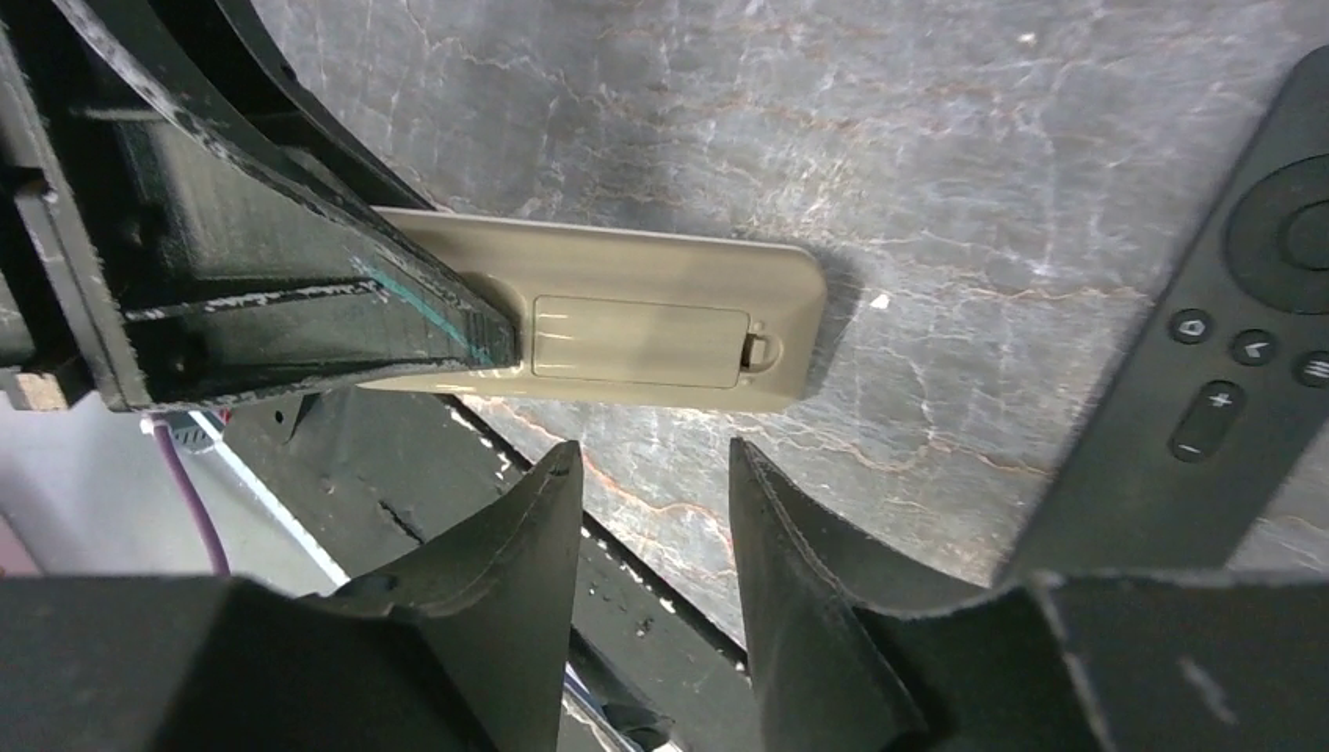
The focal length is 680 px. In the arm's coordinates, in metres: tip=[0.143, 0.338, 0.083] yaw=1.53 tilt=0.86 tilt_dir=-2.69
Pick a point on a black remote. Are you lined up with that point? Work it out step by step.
Black remote: at (1202, 426)
Spot straight below the gripper: (738, 414)
Error right in the image ≈ 0.108 m
Error up in the image ≈ 0.005 m
Image right, in the arm's axes = (cos(yaw), sin(yaw)) = (cos(1.53), sin(1.53)) = (0.041, 0.999)
Image up, in the arm's axes = (-sin(yaw), cos(yaw)) = (-0.999, 0.041)
Move = error right * image right + error up * image up = 0.108 * (0.041, 0.999) + 0.005 * (-0.999, 0.041) = (-0.001, 0.108) m
Goal = tip + move = (0.143, 0.338) + (-0.001, 0.108) = (0.142, 0.446) m
Length of the move = sqrt((-0.001)^2 + 0.108^2) = 0.108 m
Lined up (within 0.02 m)? 0.108 >= 0.02, so no
